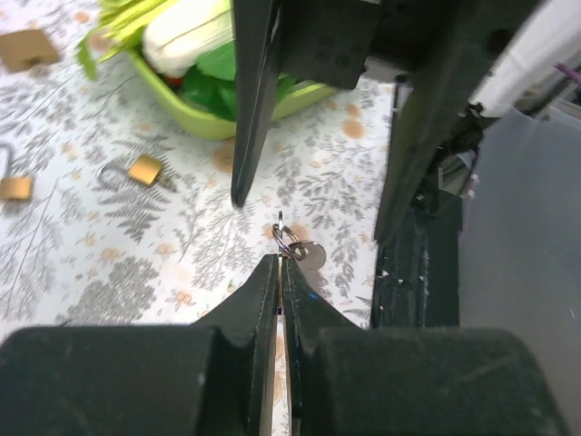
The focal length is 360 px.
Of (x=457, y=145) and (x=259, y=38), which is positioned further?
(x=457, y=145)

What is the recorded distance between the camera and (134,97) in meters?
0.494

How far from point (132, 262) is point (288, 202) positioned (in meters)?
0.211

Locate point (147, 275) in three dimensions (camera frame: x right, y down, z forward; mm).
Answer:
(-153, 61, 400)

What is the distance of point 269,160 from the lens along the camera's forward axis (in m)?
0.511

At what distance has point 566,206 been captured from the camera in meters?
0.648

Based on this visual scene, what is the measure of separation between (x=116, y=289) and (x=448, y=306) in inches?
16.65

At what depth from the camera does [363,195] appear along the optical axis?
52.9 centimetres

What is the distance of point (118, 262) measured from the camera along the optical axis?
39.7 centimetres

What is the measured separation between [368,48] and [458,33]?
48 millimetres

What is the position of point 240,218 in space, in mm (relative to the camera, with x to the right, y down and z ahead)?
(-56, -4, 460)

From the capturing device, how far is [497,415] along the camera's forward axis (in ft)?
0.096

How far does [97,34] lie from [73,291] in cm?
29.6

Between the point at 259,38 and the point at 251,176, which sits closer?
the point at 259,38

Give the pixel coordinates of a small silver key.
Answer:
(310,254)

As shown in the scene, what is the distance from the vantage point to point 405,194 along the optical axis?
13.9cm

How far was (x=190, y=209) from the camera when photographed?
0.448 metres

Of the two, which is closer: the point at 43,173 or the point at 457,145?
the point at 43,173
